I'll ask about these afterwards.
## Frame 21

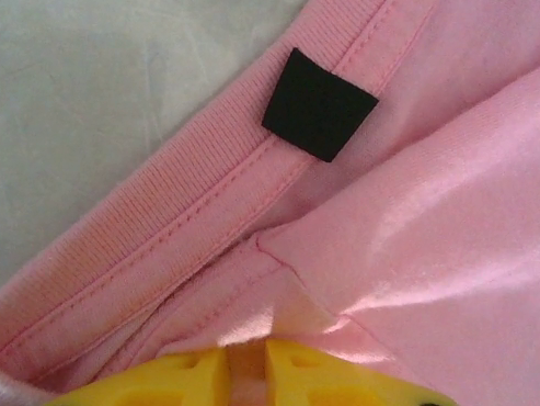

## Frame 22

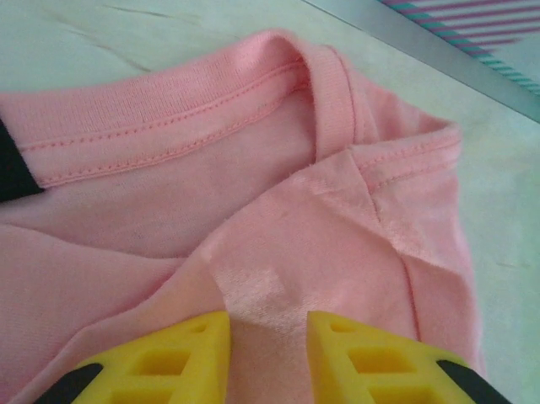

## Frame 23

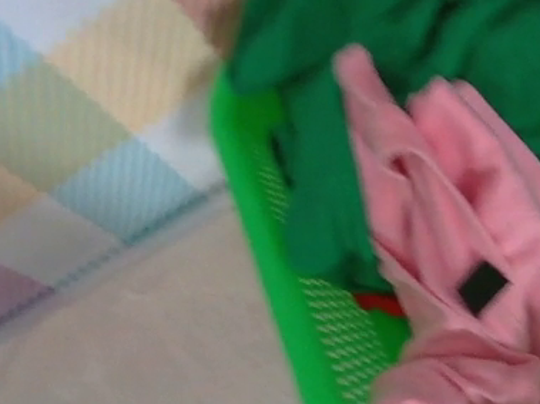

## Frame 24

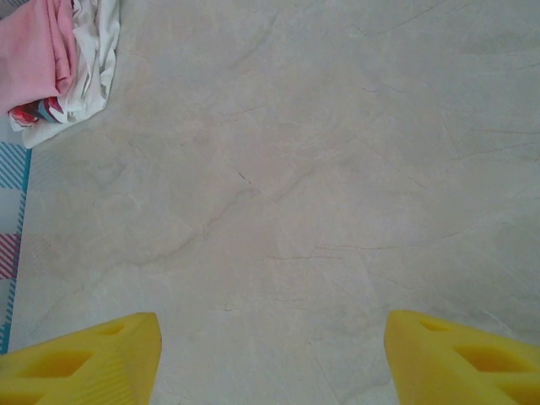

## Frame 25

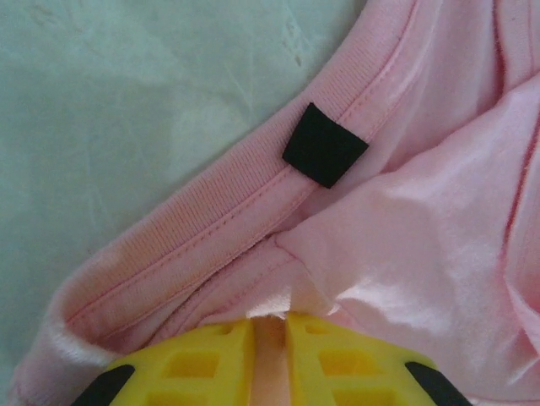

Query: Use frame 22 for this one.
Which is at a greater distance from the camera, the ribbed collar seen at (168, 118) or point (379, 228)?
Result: Point (379, 228).
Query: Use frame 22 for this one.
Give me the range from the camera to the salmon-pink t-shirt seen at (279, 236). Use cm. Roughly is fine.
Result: 10 cm.
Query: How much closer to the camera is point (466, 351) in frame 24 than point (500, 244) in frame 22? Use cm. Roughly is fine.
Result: 11 cm.
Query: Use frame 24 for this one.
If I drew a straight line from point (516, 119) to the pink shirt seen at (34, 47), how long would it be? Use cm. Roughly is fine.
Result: 54 cm.
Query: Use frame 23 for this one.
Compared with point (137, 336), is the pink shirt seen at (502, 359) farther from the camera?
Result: No.
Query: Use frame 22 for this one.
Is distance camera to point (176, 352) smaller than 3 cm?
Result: No.
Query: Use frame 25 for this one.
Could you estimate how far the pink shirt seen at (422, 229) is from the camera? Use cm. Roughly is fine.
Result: 11 cm.
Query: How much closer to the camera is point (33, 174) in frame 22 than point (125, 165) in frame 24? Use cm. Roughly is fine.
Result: 33 cm.
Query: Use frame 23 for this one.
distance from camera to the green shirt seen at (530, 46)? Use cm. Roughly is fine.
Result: 25 cm.
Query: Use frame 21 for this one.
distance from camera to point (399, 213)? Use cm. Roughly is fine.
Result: 10 cm.
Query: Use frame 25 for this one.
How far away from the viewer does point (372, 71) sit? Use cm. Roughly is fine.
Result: 9 cm.
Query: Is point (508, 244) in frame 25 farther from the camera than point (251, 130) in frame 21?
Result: Yes.
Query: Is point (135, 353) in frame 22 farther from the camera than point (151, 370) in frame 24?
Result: No.
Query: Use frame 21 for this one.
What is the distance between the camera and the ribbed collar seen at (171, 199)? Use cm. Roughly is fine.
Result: 8 cm.
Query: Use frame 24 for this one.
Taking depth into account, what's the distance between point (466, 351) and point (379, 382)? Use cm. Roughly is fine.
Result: 15 cm.
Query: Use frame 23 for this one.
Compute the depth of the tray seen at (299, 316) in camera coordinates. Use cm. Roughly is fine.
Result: 27 cm.
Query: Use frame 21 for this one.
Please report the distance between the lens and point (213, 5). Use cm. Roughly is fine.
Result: 7 cm.
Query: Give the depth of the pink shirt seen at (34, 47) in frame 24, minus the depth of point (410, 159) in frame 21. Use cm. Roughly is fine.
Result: 34 cm.
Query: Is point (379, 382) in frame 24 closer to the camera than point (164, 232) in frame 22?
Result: No.
